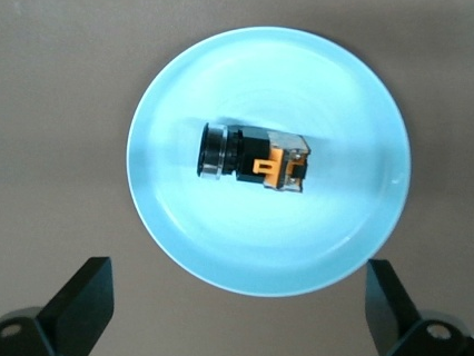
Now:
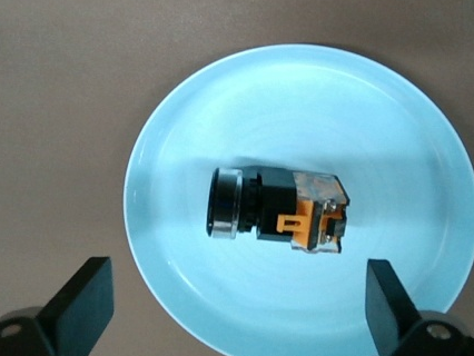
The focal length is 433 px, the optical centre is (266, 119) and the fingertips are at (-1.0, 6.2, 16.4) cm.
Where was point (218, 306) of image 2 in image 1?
[201, 243]
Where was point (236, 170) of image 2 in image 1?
[222, 125]
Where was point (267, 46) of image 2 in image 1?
[252, 27]
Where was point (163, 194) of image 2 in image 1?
[160, 146]
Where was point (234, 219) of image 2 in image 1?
[219, 163]
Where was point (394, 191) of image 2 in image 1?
[346, 150]
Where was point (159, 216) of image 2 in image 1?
[156, 165]
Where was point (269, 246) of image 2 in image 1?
[247, 185]
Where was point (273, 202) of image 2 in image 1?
[251, 149]
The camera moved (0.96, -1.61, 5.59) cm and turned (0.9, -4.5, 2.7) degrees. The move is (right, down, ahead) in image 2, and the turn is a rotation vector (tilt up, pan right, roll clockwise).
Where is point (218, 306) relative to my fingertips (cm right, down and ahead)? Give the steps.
In image 1: (201, 243)
Lens distortion: small
Without the rotation = (201, 243) rotated by (-0.9, 4.5, -2.7) degrees = (241, 251)
Parallax in y = 251 - 306 = -55 px
Pixels from centre = 251 - 119 = 132 px
Depth = (focal length * move down - pixels from centre * move ahead) / parallax = (433 * (-1.61) - 132 * 5.59) / (-55) = (-697.13 - 737.88) / (-55) = -1435.01 / (-55) = 26.1 cm
Right of the camera = (x - centre x) * depth / focal length = (218 - 266) * 26.1 / 433 = -2.9 cm
Down from the camera = (y - centre y) * depth / focal length = (306 - 119) * 26.1 / 433 = 11.3 cm
Offset = (right, down, depth) - fingertips = (-2.9, 11.3, 26.1) - (-1.0, 6.2, 16.4) = (-1.9, 5.1, 9.7) cm
Between the fingers? no
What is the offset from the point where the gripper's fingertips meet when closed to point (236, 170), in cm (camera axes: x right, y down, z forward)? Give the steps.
In image 1: (222, 125)
Lens distortion: small
Without the rotation = (222, 125) rotated by (-0.9, 4.5, -2.7) degrees = (257, 133)
Parallax in y = 133 - 170 = -37 px
Pixels from centre = 133 - 119 = 14 px
Depth = (focal length * move down - pixels from centre * move ahead) / parallax = (433 * (-1.61) - 14 * 5.59) / (-37) = (-697.13 - 78.26) / (-37) = -775.39 / (-37) = 21.0 cm
Right of the camera = (x - centre x) * depth / focal length = (236 - 266) * 21.0 / 433 = -1.5 cm
Down from the camera = (y - centre y) * depth / focal length = (170 - 119) * 21.0 / 433 = 2.5 cm
Offset = (right, down, depth) - fingertips = (-1.5, 2.5, 21.0) - (-1.0, 6.2, 16.4) = (-0.5, -3.7, 4.6) cm
Between the fingers? no
